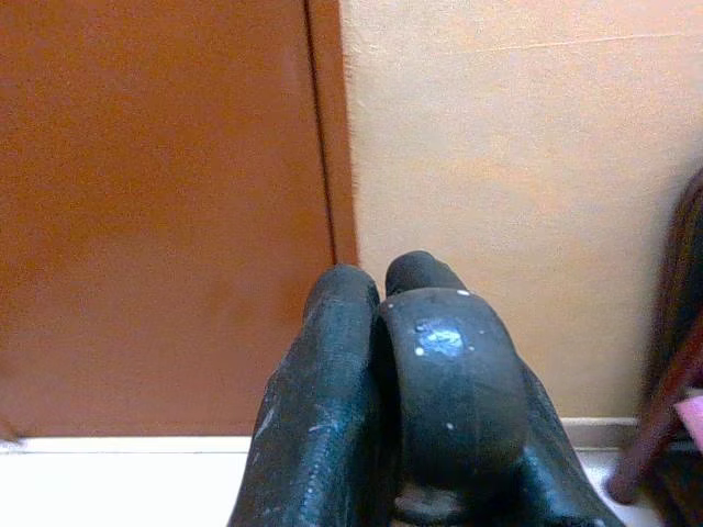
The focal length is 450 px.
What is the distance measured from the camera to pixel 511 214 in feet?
1.961

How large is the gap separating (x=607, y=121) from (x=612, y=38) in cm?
9.0

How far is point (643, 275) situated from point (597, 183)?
0.178m

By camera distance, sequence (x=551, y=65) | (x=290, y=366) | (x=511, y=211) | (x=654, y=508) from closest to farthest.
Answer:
(x=290, y=366) < (x=551, y=65) < (x=511, y=211) < (x=654, y=508)

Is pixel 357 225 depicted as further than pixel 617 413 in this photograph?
No

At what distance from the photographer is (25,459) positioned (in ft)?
3.174

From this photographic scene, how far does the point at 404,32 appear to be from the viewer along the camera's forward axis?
1.557ft

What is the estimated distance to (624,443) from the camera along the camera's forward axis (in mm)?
880

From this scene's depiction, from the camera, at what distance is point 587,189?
0.569 meters

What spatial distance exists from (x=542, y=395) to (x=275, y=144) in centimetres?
53.1

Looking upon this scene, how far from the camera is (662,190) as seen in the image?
56.4cm

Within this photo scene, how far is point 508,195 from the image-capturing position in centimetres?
58.1

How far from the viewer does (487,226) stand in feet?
2.004

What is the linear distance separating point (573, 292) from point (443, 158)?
30.0 centimetres

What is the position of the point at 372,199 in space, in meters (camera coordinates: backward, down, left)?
(-0.601, -0.076, -0.026)

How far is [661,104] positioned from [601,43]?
0.107 metres

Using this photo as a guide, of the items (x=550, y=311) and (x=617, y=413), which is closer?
(x=550, y=311)

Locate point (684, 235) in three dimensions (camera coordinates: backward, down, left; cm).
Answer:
(-55.9, -2.6, -41.3)

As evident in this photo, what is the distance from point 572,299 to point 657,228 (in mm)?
148

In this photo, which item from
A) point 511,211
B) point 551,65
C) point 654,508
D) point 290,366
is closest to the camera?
point 290,366

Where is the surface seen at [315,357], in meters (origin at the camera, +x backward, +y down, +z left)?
(-0.062, 0.014, 0.005)

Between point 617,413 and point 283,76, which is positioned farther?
point 617,413

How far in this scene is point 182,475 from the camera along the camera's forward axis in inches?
35.23
